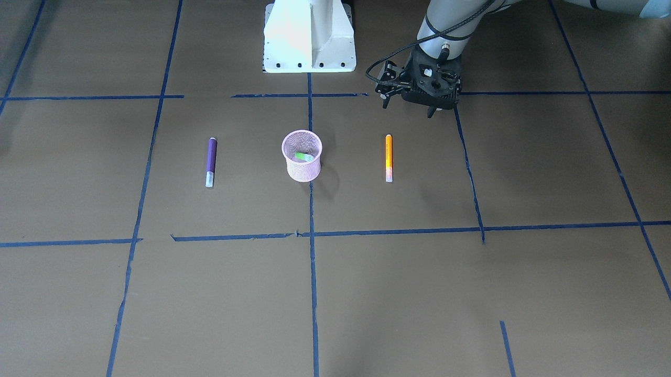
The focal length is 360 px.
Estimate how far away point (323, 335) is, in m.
0.75
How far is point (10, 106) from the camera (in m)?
0.93
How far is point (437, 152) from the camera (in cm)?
94.0
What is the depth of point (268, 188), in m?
0.88
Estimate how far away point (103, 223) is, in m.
0.82
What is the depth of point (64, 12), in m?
1.08
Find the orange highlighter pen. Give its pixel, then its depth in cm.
(389, 139), 94.1 cm
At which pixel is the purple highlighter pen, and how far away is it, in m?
(212, 151), 0.901 m
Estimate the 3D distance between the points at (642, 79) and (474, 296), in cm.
87.4
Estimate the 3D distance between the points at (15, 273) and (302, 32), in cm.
87.4
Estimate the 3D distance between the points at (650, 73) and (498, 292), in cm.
87.1
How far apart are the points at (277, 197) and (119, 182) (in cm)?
37.7
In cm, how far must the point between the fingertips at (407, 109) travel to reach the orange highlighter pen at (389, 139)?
22.1
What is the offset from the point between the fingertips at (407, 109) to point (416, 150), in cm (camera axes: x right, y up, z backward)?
6.5, -5.7, -21.5
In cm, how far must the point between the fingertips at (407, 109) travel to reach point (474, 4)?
27.0
